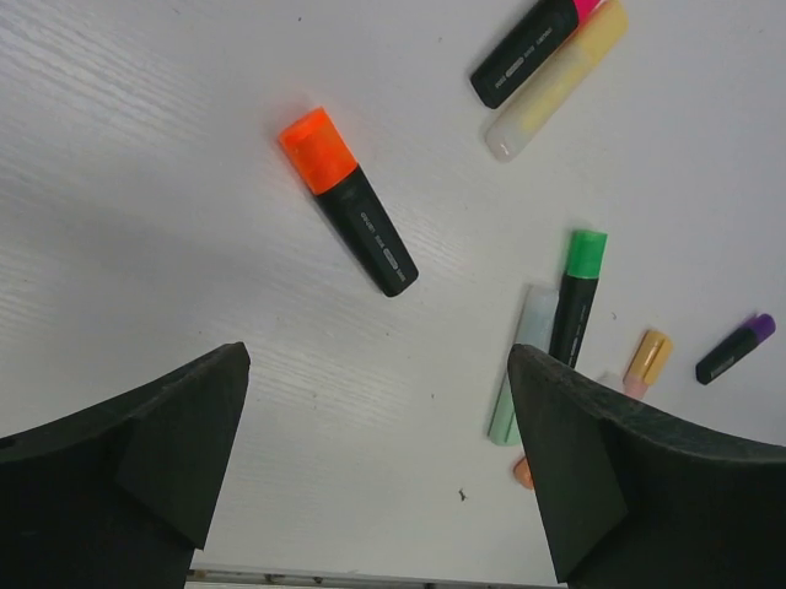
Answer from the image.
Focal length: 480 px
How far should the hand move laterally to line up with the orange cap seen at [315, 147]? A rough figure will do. 3 centimetres to the left
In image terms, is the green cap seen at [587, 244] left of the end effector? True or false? false
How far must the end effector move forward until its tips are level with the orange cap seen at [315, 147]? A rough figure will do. approximately 11 centimetres
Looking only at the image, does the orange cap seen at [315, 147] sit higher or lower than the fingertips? higher
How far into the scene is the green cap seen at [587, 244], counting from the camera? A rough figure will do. approximately 33 centimetres
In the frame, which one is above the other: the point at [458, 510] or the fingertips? the fingertips
